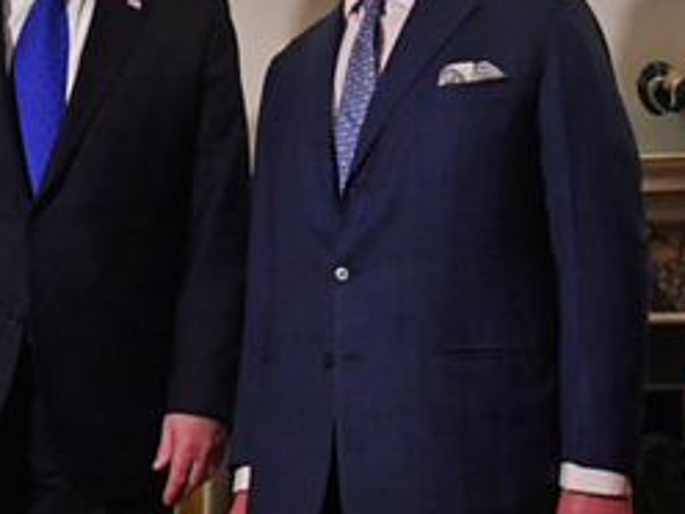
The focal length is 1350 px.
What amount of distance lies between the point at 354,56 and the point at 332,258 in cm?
29

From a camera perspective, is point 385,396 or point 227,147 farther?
point 227,147

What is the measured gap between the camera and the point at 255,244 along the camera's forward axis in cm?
182

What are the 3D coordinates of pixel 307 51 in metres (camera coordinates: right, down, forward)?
(-0.05, -0.29, 1.88)

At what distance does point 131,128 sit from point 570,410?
2.28 ft

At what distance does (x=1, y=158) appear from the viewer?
1.76m

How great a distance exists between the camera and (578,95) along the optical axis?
1636mm

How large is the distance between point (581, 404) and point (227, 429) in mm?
504

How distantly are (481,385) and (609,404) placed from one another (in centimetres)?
14

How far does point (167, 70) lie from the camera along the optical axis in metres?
1.86

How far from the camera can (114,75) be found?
1.82 metres

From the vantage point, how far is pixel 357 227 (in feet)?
5.39

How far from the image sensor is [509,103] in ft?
5.39

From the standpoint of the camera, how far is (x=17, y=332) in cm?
170

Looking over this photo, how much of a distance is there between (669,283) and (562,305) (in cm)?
166

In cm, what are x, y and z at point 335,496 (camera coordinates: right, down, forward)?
(-1, 28, 161)

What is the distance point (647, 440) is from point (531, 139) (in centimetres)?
169

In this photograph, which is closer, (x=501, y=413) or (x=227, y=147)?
(x=501, y=413)

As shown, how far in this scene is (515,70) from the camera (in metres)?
1.66

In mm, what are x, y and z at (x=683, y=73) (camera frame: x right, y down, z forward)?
(795, -430, 3184)

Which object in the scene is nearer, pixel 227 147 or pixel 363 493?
pixel 363 493
